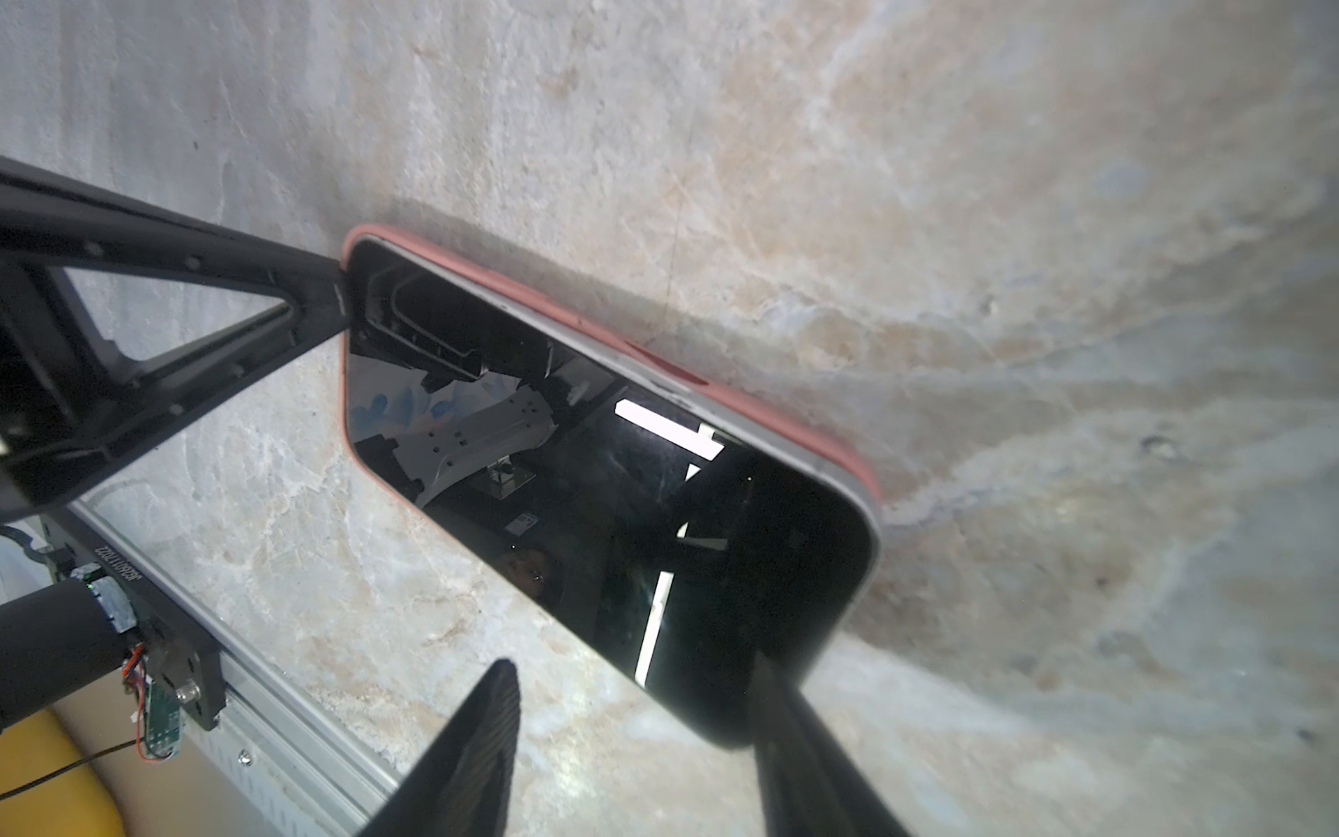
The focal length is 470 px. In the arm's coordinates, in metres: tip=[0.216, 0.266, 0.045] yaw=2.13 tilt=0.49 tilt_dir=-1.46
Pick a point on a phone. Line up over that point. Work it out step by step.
Phone: at (676, 515)
Where the gripper would land: (666, 623)
Error right in the picture: about 0.001 m
Error up in the picture: about 0.026 m
Picture right, in the arm's axes = (cos(yaw), sin(yaw)) = (cos(2.13), sin(2.13)) = (-0.531, 0.848)
Picture up, in the arm's axes = (-sin(yaw), cos(yaw)) = (-0.848, -0.531)
Move = error right * picture right + error up * picture up = 0.001 * (-0.531, 0.848) + 0.026 * (-0.848, -0.531) = (-0.023, -0.013) m
Target = tip + move = (0.216, 0.266) + (-0.023, -0.013) = (0.193, 0.253) m
Length of the move = sqrt((-0.023)^2 + (-0.013)^2) = 0.026 m
Lined up already (within 0.02 m)? 0.026 >= 0.02, so no
